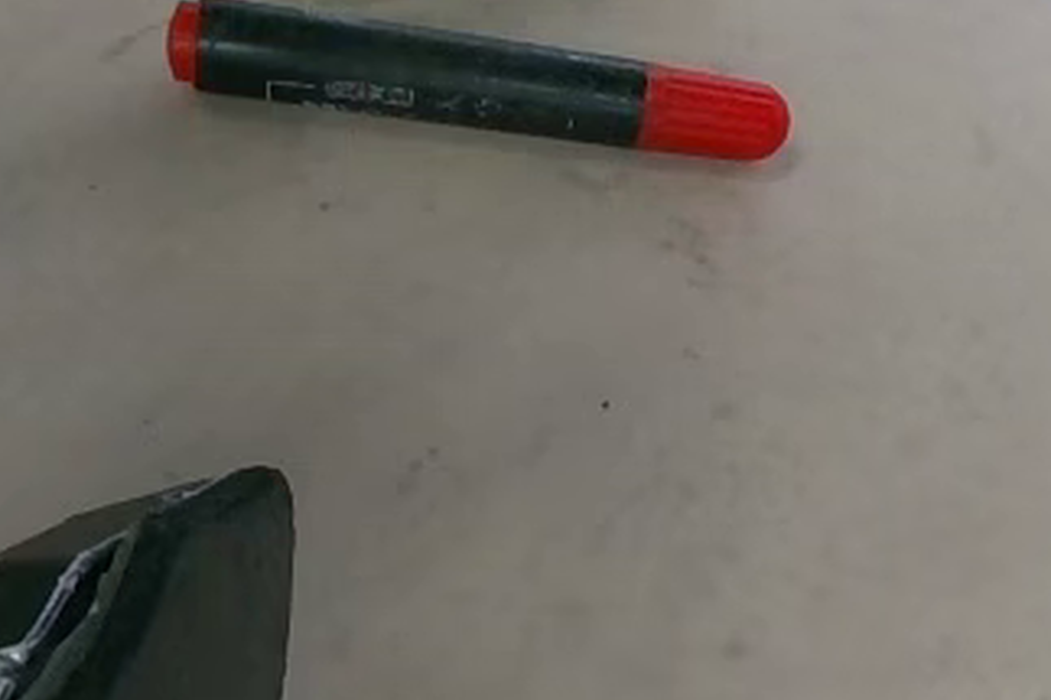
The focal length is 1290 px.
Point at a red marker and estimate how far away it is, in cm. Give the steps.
Position in the image: (248, 50)
Edges: (167, 37), (788, 130)
Apparent size = sqrt((788 - 167)**2 + (130 - 37)**2) = 628 px
Real size ~ 11.6 cm
Depth = focal length * real size / apparent size = 1290 * 11.6 / 628 = 23.8 cm
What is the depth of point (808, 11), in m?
0.278
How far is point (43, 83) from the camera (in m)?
0.229
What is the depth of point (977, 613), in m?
0.205
